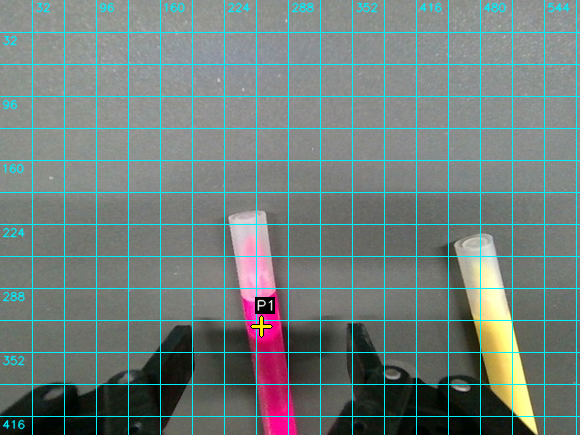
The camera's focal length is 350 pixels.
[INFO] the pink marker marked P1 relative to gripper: 0 centimeters to the left, then 2 centimeters up, then 1 centimeter back
